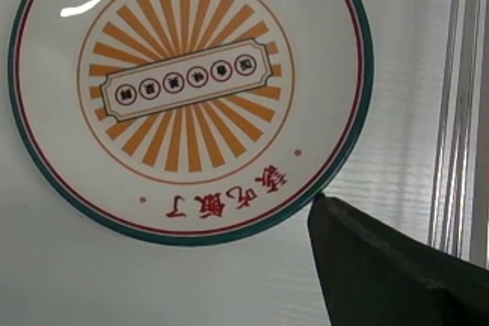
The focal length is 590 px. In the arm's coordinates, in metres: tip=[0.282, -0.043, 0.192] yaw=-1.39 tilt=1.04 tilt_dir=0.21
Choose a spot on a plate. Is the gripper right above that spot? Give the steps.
Plate: at (190, 59)
Where the gripper would land: (161, 222)
Error right in the image ≈ 0.017 m
Error up in the image ≈ 0.092 m
Image right, in the arm's axes = (cos(yaw), sin(yaw)) = (cos(-1.39), sin(-1.39)) = (0.180, -0.984)
Image up, in the arm's axes = (-sin(yaw), cos(yaw)) = (0.984, 0.180)
Move = error right × image right + error up × image up = 0.017 × (0.180, -0.984) + 0.092 × (0.984, 0.180) = (0.094, 0.000) m
Target = tip + move = (0.282, -0.043) + (0.094, 0.000) = (0.376, -0.043) m
Length of the move = √(0.094² + 0.000²) = 0.094 m
Lined up (within 0.02 m)? 0.094 ≥ 0.02, so no
